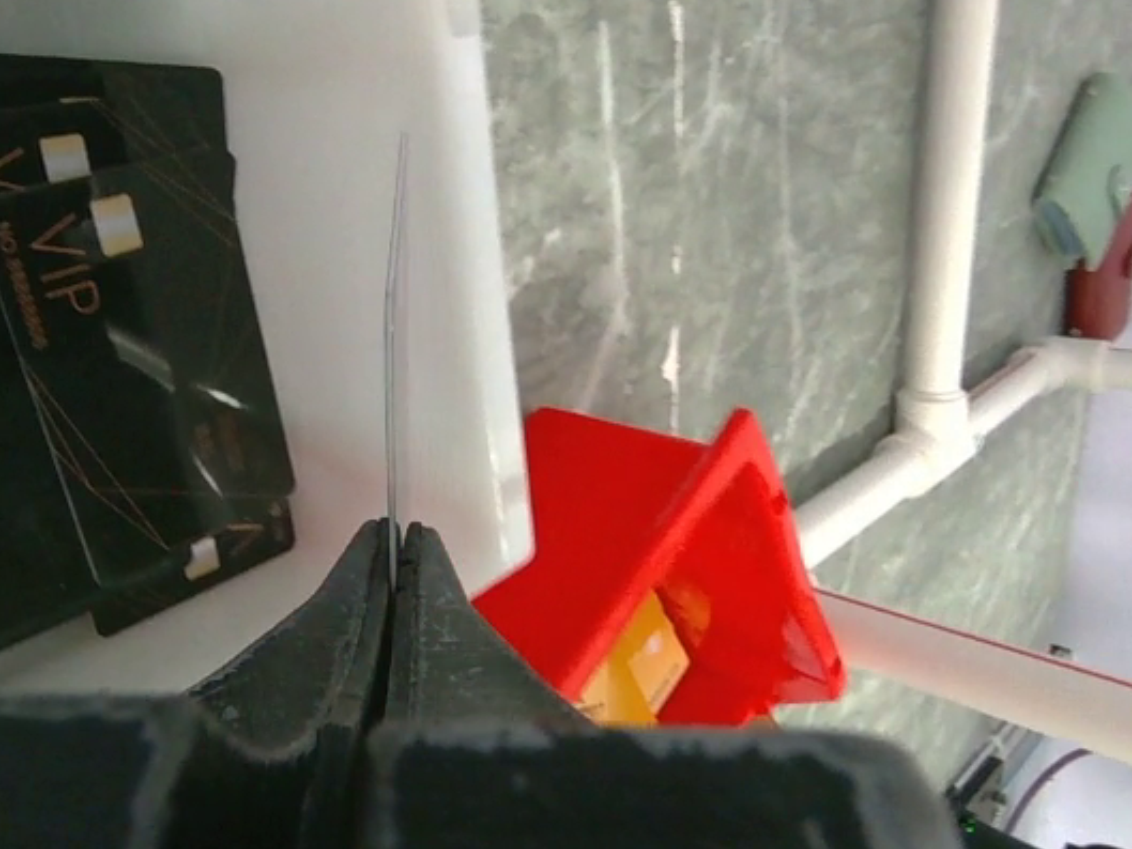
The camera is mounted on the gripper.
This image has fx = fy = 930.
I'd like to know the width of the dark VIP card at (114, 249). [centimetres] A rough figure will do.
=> About 5 centimeters.
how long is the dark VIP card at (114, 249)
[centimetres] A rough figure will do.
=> About 8 centimeters.
